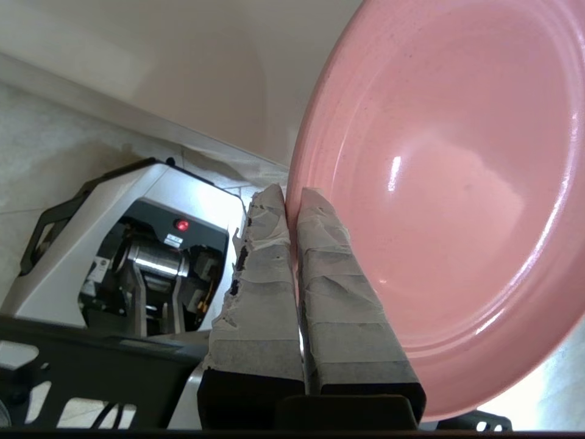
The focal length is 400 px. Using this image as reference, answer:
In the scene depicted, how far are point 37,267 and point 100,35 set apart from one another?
744mm

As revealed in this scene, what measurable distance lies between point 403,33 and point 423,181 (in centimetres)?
6.3

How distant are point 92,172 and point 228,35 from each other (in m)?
0.891

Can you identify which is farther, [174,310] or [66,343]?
[174,310]

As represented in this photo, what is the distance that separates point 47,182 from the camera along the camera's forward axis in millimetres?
954

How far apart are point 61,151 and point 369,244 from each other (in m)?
1.011

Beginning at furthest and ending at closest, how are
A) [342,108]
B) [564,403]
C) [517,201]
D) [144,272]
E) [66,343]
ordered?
[564,403] > [144,272] > [66,343] > [517,201] > [342,108]

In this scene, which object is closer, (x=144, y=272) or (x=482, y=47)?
(x=482, y=47)

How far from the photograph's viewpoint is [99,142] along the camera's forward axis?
99.6cm

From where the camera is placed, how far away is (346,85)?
0.140 metres

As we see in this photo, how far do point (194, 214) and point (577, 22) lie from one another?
2.710 feet

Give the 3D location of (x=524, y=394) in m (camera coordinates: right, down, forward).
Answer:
(1.202, 0.909, 2.144)

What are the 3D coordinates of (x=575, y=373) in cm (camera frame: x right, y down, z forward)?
(159.8, 87.4, 236.8)

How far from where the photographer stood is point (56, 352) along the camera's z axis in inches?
10.12

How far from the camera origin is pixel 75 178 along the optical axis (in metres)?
0.985

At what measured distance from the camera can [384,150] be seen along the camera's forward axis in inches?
6.62

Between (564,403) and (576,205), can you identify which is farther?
(564,403)

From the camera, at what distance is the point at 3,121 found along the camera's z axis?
34.59 inches

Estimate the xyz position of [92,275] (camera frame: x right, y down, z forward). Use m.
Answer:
(-0.460, 0.129, 0.873)

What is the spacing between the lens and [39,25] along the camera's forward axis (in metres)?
0.202

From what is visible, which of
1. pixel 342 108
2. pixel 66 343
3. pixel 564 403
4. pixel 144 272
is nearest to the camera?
pixel 342 108

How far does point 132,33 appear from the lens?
0.744 ft

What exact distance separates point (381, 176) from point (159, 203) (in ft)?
2.563
